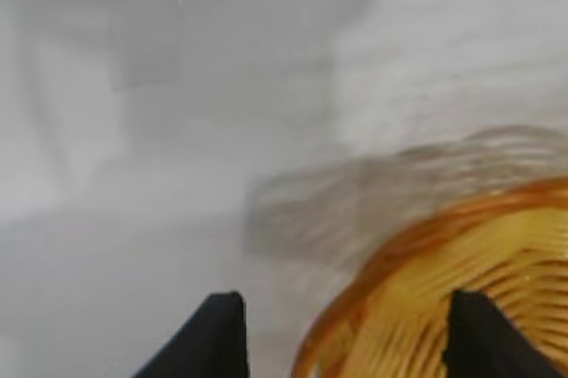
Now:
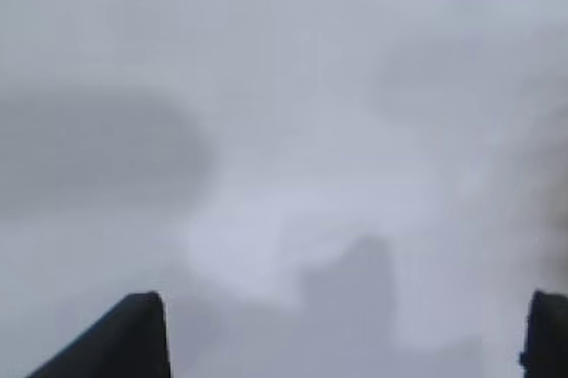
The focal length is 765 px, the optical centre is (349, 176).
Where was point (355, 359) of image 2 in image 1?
out of view
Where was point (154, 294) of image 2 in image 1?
on the gripper
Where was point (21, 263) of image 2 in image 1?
out of view
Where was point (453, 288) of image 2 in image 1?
out of view
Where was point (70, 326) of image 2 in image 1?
out of view
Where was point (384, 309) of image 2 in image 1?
out of view
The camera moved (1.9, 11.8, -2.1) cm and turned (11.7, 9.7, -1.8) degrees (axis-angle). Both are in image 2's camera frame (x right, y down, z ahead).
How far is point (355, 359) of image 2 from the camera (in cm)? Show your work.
Match in image 1: out of view, so can't triangulate
Depth ≈ 20.5 cm
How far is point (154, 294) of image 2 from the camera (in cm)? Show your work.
Match in image 1: it moves with the camera, so can't triangulate
Depth ≈ 12.1 cm
